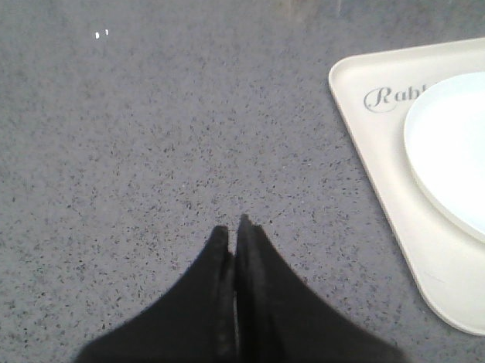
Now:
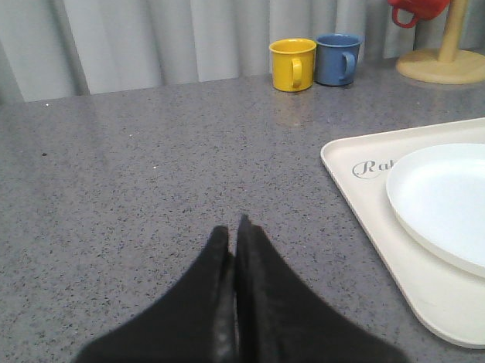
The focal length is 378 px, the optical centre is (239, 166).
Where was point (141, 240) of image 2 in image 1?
[118, 187]
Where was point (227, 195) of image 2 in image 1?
[215, 129]
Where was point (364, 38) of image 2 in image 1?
out of view
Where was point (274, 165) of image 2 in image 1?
[271, 89]
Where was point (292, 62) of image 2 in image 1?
out of view
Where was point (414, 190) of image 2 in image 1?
[433, 131]
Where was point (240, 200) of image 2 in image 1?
[231, 137]
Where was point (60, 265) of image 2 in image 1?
[27, 216]
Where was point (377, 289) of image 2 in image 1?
[380, 258]
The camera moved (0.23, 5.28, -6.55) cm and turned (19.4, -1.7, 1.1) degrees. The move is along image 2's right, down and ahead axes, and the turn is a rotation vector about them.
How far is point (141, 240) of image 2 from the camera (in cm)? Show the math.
In image 1: (118, 187)
Lens distortion: small
With the camera's turn undone = (118, 187) rotated by (-19.4, 1.7, -1.1) degrees = (123, 325)
Parallax in y = 325 - 240 = 85 px
Pixels from centre = 325 - 166 = 159 px
Depth = (focal length × move down - pixels from centre × move ahead) / parallax = (378 × 5.28 - 159 × (-6.55)) / 85 = (1995.84 - (-1041.45)) / 85 = 3037.29 / 85 = 35.7 cm
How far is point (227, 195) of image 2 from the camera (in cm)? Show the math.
In image 1: (215, 129)
Lens distortion: small
With the camera's turn undone = (215, 129) rotated by (-19.4, 1.7, -1.1) degrees = (226, 259)
Parallax in y = 259 - 195 = 64 px
Pixels from centre = 259 - 166 = 93 px
Depth = (focal length × move down - pixels from centre × move ahead) / parallax = (378 × 5.28 - 93 × (-6.55)) / 64 = (1995.84 - (-609.15)) / 64 = 2604.99 / 64 = 40.7 cm
